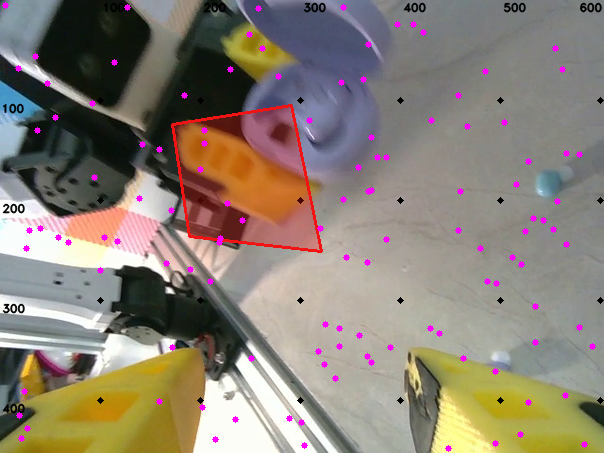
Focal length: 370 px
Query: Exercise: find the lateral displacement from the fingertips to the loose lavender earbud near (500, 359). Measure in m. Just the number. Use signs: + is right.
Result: 0.147
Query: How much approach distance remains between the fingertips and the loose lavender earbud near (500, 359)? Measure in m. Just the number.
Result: 0.133
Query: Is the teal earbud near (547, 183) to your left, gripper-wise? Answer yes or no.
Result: No
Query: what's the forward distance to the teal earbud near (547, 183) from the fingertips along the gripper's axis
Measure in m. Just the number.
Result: 0.199
